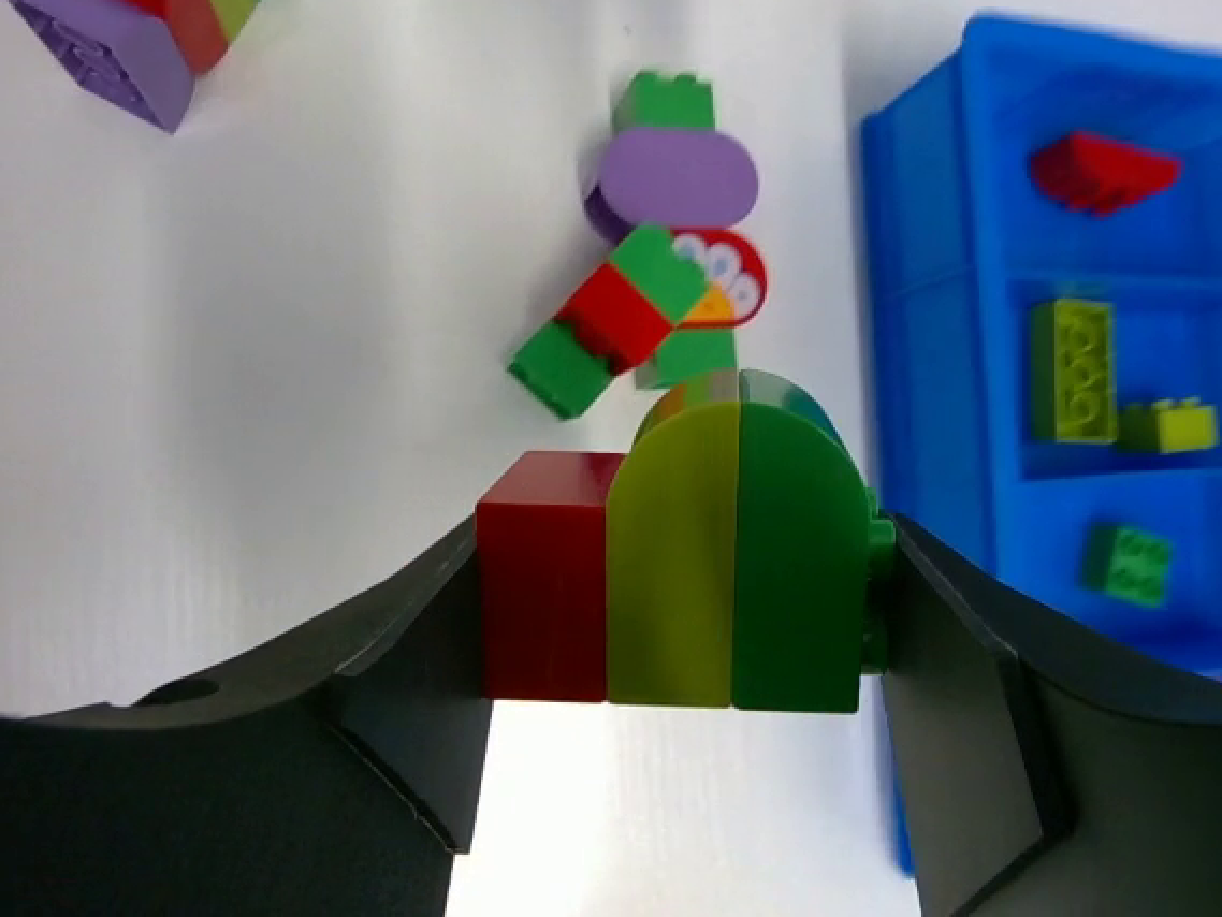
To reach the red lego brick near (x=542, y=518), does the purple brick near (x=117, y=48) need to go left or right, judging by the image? right
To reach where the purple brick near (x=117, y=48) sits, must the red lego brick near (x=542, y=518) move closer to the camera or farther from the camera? farther
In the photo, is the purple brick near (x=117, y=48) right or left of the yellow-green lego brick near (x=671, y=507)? left
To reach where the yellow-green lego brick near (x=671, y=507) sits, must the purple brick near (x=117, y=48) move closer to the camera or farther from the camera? closer
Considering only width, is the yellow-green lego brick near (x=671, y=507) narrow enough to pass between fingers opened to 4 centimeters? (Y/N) Y
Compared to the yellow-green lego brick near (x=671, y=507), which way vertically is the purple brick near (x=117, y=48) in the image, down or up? up
